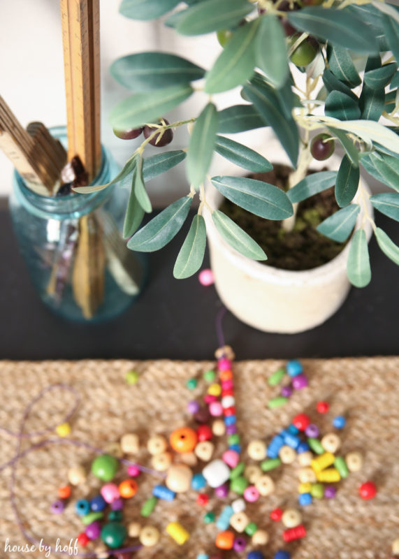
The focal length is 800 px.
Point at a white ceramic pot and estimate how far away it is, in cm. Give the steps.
Pixel: (278, 286)
Edge pixels: (212, 269), (346, 293)
Span in the image = √((346 − 212)² + (293 − 269)²) = 136 px
Actual span ≈ 10.3 cm
Depth = focal length × actual span / span in the image = 800 × 10.3 / 136 = 60.6 cm
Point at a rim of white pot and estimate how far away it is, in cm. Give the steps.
Pixel: (279, 272)
Edge pixels: (214, 243), (370, 236)
Span in the image = √((370 − 214)² + (243 − 236)²) = 156 px
Actual span ≈ 11.3 cm
Depth = focal length × actual span / span in the image = 800 × 11.3 / 156 = 57.9 cm
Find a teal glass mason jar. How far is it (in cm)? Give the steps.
Pixel: (78, 247)
Edge pixels: (50, 131), (106, 319)
Span in the image = √((106 − 50)² + (319 − 131)²) = 196 px
Actual span ≈ 15.3 cm
Depth = focal length × actual span / span in the image = 800 × 15.3 / 196 = 62.4 cm
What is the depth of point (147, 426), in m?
0.63
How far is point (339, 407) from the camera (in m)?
0.64
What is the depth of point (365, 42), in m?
0.40
